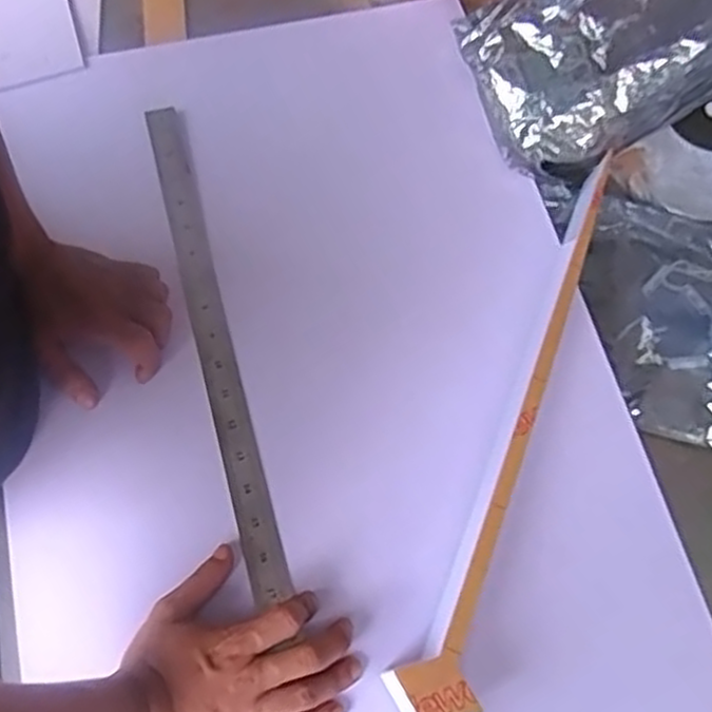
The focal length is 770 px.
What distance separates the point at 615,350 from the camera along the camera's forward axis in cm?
65.0

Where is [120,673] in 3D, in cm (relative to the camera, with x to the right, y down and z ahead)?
(-15.1, 20.1, 46.4)

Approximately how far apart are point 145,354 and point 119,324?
0.030m

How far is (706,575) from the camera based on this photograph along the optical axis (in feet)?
1.932

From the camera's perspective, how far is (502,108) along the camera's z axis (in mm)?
688

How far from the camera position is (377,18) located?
2.515 feet

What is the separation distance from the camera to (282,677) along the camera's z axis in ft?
1.569

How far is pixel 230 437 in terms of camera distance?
22.72 inches

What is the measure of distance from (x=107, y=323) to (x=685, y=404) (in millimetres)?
439

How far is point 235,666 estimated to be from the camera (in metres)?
0.480

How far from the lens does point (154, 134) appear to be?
671 mm

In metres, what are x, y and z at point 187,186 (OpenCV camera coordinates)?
(-0.150, -0.145, 0.653)

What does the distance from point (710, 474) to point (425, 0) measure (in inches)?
19.34

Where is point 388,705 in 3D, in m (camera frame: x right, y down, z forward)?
(0.017, 0.235, 0.520)

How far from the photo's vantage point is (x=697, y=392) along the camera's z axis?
2.068 ft

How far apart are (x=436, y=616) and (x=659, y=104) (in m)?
0.449
